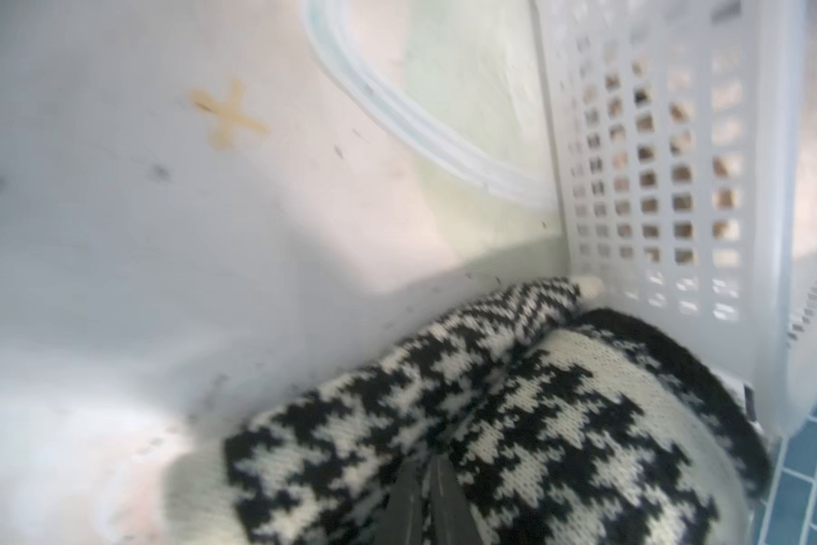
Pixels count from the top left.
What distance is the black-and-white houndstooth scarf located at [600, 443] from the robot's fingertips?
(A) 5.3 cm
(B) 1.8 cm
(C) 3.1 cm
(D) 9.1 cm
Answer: A
